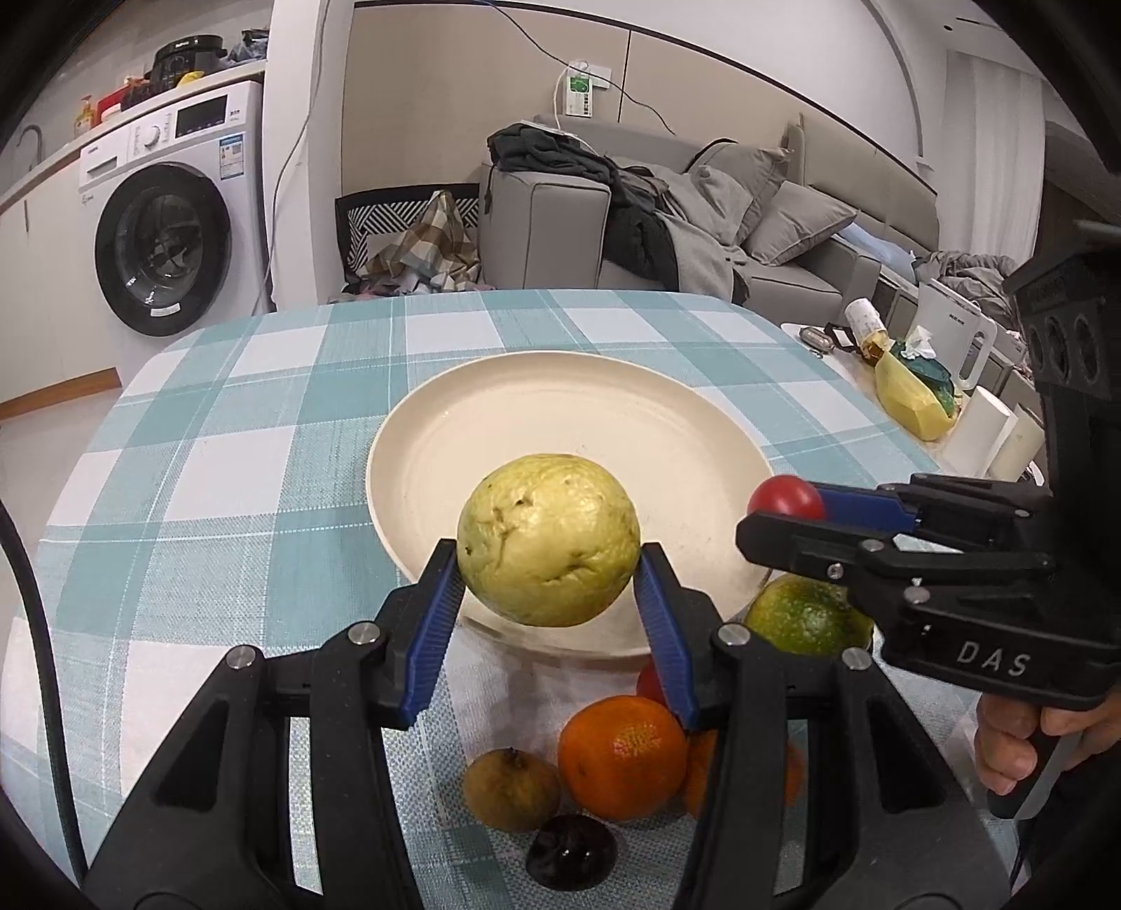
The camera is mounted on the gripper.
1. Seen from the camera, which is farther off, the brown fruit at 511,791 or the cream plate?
I think the cream plate.
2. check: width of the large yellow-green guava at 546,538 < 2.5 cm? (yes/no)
no
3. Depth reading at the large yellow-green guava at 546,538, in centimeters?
It's 9.4 cm away.
